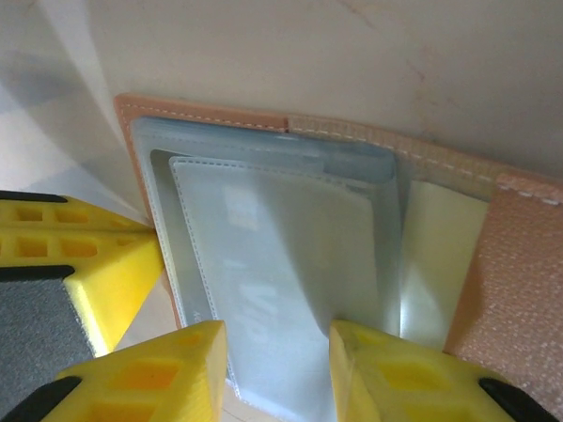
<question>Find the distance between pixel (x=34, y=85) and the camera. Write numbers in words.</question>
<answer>fourteen centimetres</answer>
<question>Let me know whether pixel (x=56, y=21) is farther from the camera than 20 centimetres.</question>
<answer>no</answer>
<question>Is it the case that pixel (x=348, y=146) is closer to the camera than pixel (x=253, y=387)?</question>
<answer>yes</answer>
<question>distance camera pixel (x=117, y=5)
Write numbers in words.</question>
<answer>nine centimetres</answer>
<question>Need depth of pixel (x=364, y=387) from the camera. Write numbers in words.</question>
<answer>six centimetres</answer>
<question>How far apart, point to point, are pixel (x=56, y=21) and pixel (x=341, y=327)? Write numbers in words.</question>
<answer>twelve centimetres</answer>
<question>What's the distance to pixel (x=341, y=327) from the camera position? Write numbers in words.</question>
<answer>nine centimetres</answer>
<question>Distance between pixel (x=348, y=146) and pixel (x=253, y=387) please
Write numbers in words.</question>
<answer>nine centimetres</answer>
